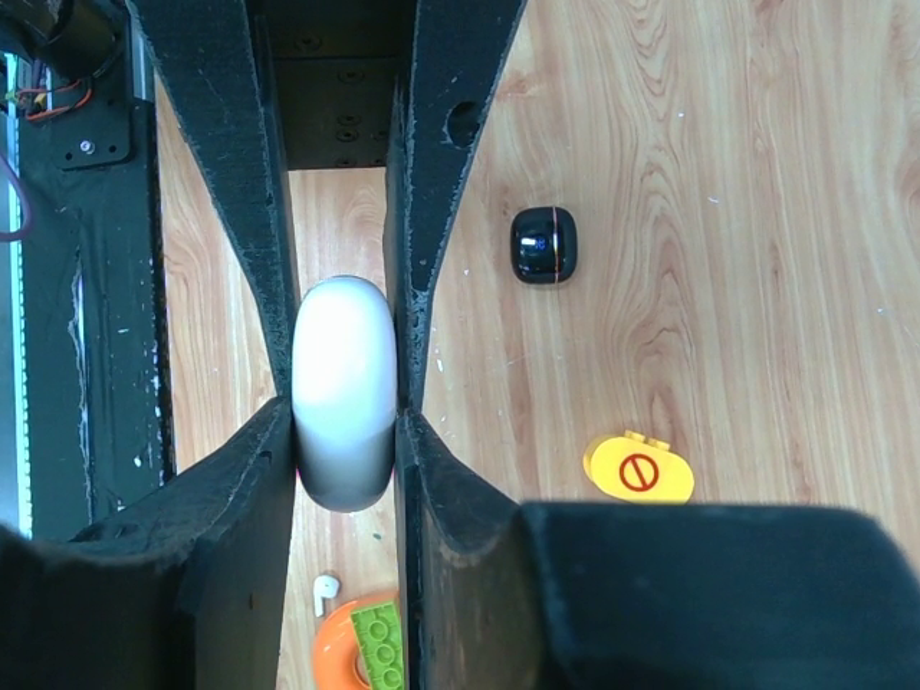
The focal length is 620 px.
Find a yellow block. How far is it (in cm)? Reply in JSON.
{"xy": [641, 473], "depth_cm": 39.0}
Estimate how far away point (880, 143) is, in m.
0.405
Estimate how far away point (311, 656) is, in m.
0.452
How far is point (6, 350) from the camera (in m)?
0.513
